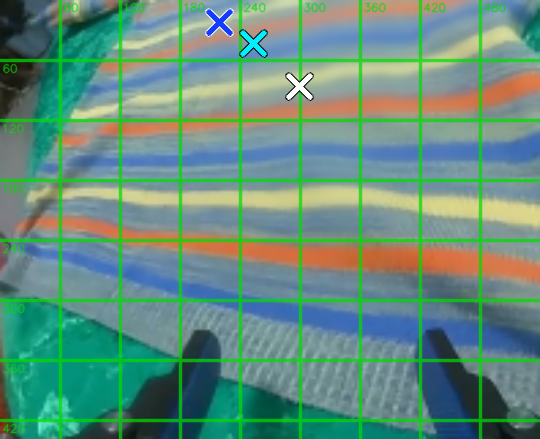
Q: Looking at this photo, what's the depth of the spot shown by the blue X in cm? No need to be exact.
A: 26 cm
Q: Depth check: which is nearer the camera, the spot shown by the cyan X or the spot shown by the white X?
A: The spot shown by the white X
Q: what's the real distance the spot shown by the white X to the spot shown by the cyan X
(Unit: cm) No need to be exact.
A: 6 cm
